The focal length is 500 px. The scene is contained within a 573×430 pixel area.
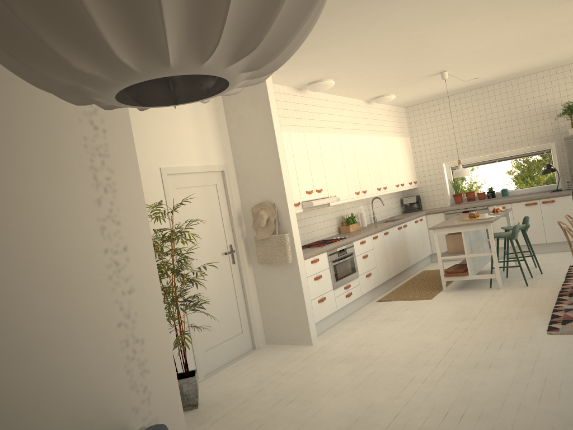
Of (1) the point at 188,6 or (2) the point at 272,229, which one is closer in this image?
(1) the point at 188,6

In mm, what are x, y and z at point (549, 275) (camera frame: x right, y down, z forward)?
(3381, 827, 6373)

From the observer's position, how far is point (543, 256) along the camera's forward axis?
7685mm

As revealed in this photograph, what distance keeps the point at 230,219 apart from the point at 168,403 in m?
3.31

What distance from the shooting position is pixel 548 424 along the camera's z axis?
112 inches

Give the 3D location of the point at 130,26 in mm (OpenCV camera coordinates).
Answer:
(-162, -193, 516)

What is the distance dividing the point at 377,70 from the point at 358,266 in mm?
2462

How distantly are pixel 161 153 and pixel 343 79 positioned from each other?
268 cm

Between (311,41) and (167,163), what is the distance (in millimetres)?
1738

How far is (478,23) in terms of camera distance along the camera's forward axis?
4.84 m

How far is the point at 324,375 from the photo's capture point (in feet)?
13.9

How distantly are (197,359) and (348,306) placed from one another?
221 cm

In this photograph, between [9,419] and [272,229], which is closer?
[9,419]

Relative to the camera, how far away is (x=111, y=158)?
81.0 inches

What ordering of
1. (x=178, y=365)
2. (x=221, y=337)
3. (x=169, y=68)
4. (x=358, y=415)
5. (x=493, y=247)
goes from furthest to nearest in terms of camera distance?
(x=493, y=247), (x=221, y=337), (x=178, y=365), (x=358, y=415), (x=169, y=68)

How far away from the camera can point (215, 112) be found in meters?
5.35

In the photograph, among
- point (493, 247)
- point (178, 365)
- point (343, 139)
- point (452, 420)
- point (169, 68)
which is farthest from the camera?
point (343, 139)

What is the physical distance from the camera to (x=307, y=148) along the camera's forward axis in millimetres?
6198

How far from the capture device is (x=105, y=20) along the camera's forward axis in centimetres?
50

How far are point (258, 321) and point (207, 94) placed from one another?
487cm

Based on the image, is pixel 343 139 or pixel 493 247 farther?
pixel 343 139

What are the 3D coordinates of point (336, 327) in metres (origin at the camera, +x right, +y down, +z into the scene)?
(0.57, 1.33, 5.72)

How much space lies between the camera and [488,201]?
8.61m
